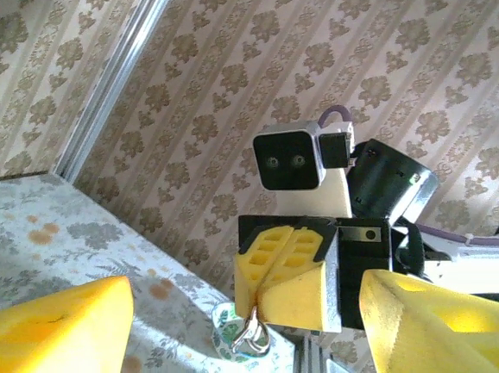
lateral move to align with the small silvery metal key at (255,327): 0.005 meters right
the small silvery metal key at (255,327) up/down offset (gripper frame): 0.058 meters down
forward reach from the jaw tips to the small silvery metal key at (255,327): 0.033 meters
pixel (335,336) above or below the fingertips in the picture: below
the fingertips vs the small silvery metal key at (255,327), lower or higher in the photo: higher
